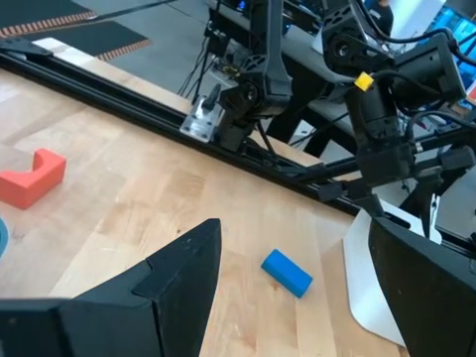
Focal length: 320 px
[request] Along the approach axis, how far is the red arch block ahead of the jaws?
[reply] 0.178 meters
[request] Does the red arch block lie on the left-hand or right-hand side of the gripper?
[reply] left
